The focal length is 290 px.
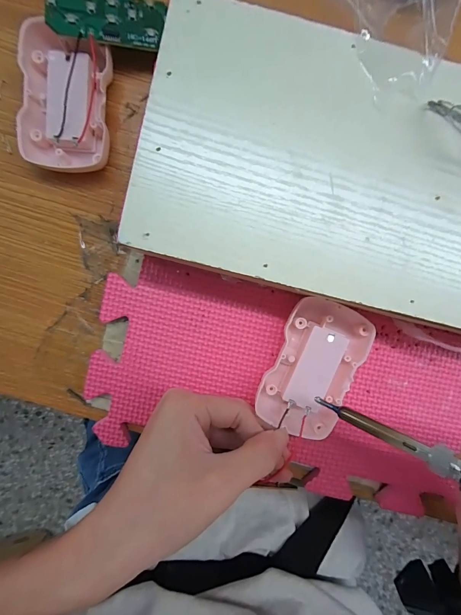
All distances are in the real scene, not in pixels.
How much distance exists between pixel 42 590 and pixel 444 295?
9.42 inches

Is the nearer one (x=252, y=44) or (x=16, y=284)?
(x=252, y=44)

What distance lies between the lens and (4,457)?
0.97 m

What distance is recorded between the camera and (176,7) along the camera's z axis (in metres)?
0.15

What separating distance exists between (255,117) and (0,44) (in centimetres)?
19.2

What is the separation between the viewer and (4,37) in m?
0.20

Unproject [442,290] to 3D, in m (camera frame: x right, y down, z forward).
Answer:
(0.117, -0.009, 0.160)

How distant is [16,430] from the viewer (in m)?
0.98

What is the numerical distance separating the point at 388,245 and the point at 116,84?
20.6 cm

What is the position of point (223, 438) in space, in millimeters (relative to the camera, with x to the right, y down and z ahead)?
(-4, 87, 194)

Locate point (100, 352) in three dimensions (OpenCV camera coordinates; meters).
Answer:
(-0.091, 0.032, 0.204)

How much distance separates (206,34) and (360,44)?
79mm

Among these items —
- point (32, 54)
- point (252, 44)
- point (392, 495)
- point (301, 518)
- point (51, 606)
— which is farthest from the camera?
point (301, 518)

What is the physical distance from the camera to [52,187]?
20.4 centimetres

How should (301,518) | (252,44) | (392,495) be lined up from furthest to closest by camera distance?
(301,518) > (392,495) > (252,44)

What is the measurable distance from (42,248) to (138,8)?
0.551 ft

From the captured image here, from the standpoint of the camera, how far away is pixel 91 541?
13.3 centimetres

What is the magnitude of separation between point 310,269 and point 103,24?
0.20 metres

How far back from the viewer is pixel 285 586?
0.600 feet

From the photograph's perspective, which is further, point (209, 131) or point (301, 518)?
point (301, 518)

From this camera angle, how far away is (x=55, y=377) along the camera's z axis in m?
0.21

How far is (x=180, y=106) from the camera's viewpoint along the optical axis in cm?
15.1

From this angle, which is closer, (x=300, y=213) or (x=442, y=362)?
(x=300, y=213)
